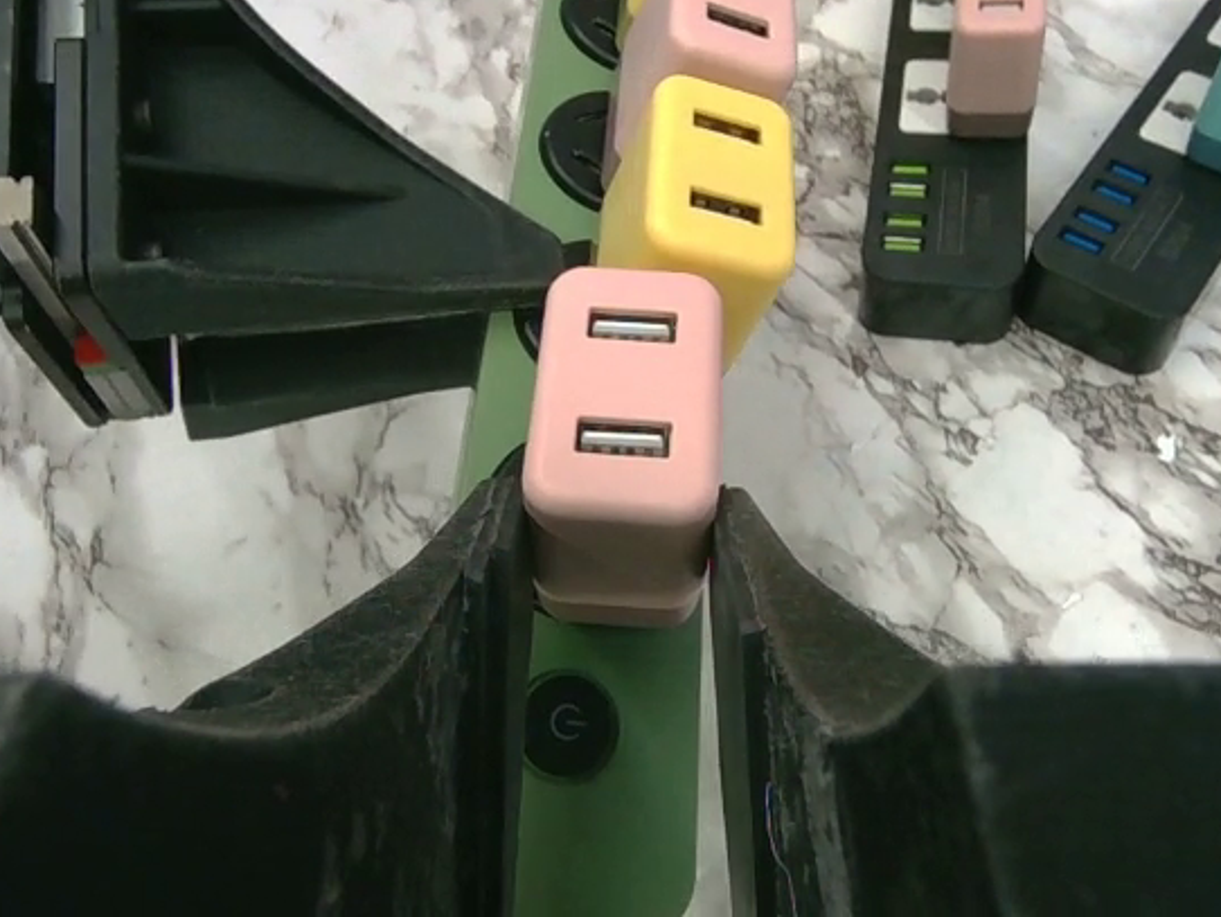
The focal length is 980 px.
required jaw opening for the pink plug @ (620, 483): 0.024 meters
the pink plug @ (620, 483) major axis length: 0.052 meters
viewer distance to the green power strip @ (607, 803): 0.146 meters
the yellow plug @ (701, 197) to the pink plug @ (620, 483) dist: 0.047 meters
